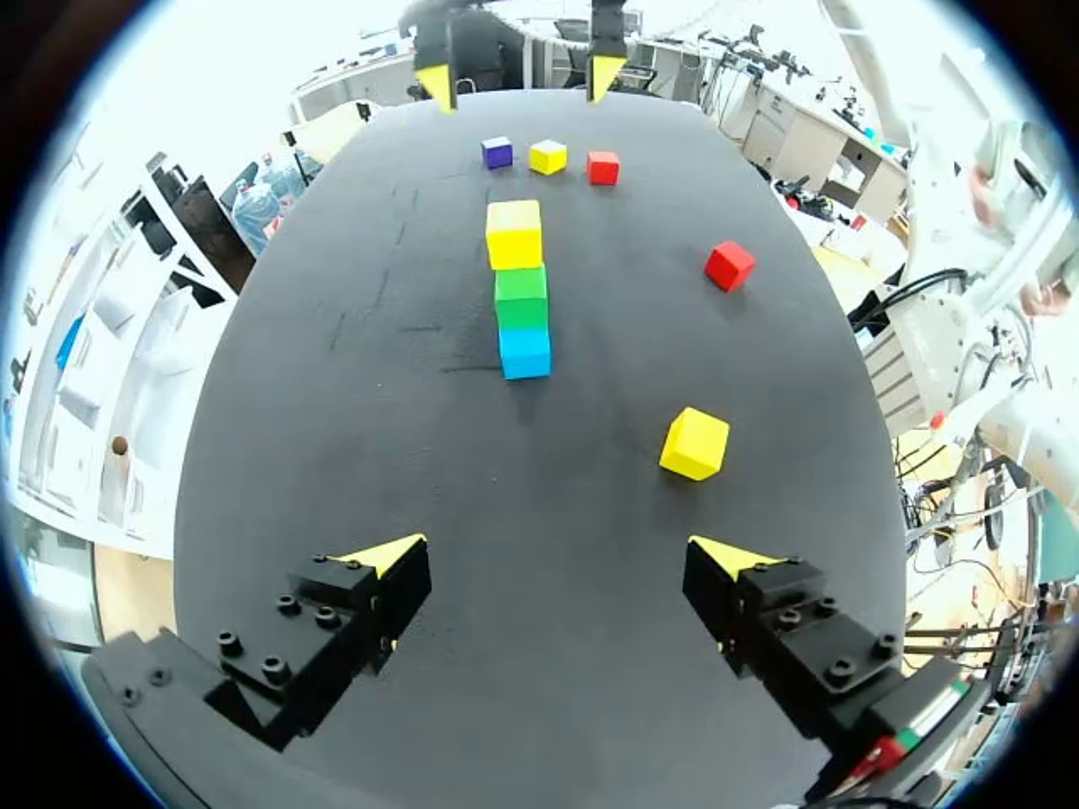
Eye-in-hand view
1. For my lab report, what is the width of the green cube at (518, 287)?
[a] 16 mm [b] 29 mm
[b] 29 mm
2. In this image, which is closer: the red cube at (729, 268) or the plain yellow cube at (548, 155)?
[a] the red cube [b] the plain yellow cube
[a] the red cube
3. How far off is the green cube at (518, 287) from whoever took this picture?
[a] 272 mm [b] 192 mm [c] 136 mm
[b] 192 mm
